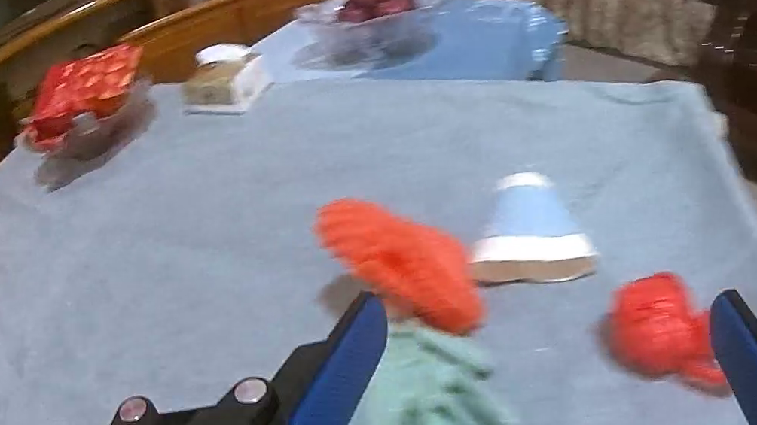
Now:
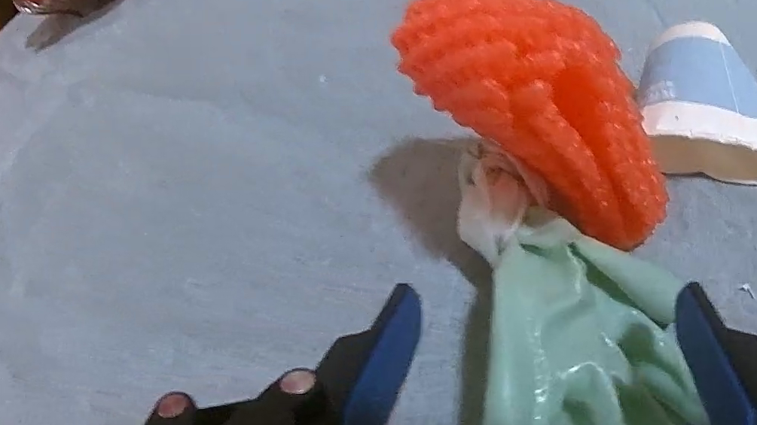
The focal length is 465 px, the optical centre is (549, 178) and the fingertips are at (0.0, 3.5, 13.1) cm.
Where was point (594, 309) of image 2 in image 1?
[426, 365]
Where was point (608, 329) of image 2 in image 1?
[435, 375]
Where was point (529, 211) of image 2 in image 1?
[394, 316]
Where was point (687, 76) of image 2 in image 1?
[507, 218]
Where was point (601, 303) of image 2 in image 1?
[431, 362]
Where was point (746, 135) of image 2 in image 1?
[546, 251]
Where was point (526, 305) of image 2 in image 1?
[384, 361]
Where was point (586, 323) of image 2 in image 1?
[420, 371]
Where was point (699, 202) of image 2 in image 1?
[517, 298]
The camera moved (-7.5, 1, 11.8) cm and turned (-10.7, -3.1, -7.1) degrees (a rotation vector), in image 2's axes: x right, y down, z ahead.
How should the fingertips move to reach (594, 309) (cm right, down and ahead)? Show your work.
Same point in image 1: (426, 365)
Lens distortion: too large to triangulate
Depth ~ 12.4 cm
Right of the camera = (x - centre x) * depth / focal length = (594 - 549) * 12.4 / 465 = 1.2 cm
Down from the camera = (y - centre y) * depth / focal length = (309 - 178) * 12.4 / 465 = 3.5 cm
From the fingertips = (right, down, depth) - fingertips = (1.2, 3.5, 12.4) - (0.0, 3.5, 13.1) = (1.2, 0.0, -0.7) cm
If I closed now, would that point be between the fingertips? yes
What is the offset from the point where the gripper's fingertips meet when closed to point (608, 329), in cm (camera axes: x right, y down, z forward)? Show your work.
Same point in image 1: (435, 375)
Lens distortion: too large to triangulate
Depth ~ 12.4 cm
Right of the camera ~ 1.6 cm
Down from the camera ~ 4.2 cm
From the fingertips = (right, down, depth) - fingertips = (1.6, 4.2, 12.4) - (0.0, 3.5, 13.1) = (1.6, 0.7, -0.7) cm
If I closed now, would that point be between the fingertips? yes
